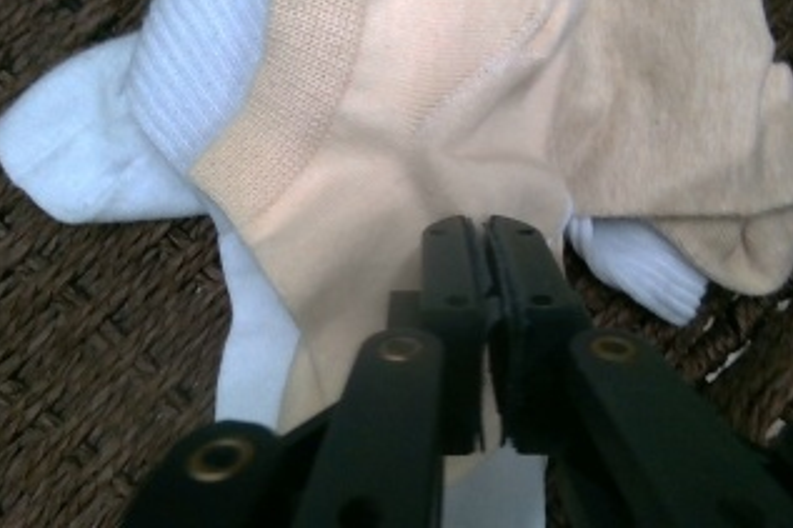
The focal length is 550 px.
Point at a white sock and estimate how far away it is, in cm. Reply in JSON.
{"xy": [634, 258], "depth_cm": 15.2}
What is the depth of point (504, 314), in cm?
8.3
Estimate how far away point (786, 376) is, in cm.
13.6
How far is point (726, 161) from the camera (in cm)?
14.1
